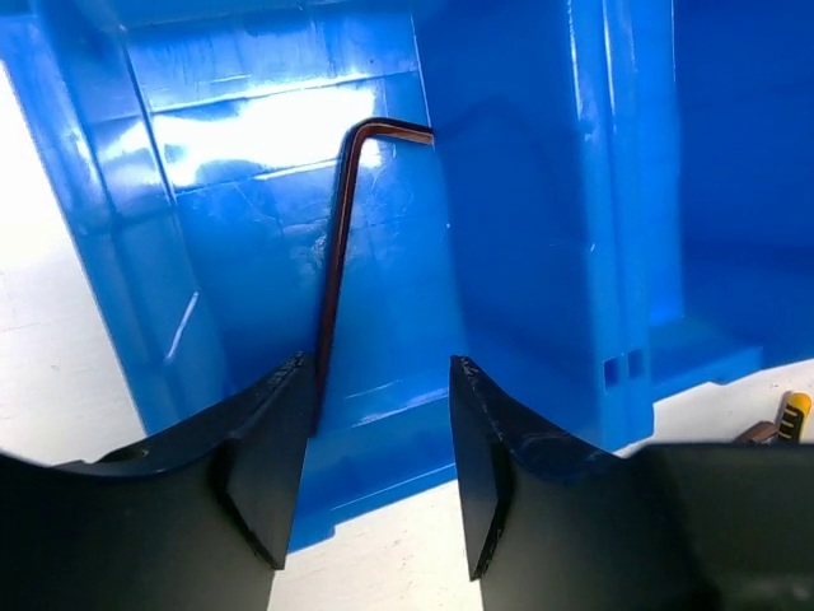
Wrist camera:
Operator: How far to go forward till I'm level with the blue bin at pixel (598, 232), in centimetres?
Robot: 3.9 cm
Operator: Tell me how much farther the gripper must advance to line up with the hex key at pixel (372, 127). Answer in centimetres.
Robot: 13.1 cm
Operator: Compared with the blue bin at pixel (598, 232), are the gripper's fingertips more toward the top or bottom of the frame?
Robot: bottom
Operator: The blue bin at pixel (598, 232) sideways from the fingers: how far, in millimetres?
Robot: 69 mm right
